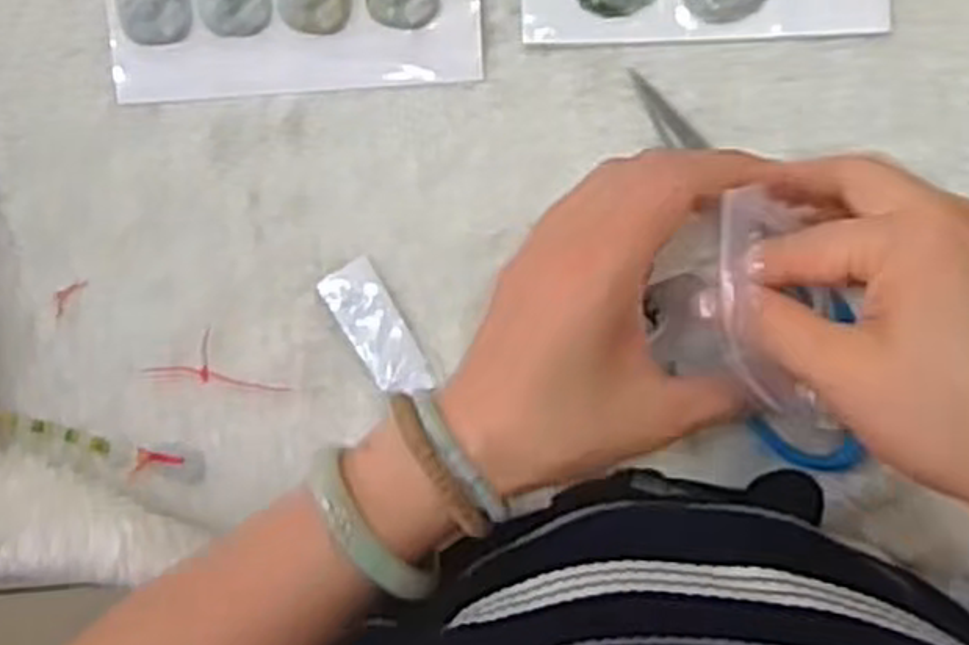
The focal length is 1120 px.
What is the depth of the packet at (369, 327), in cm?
48.2
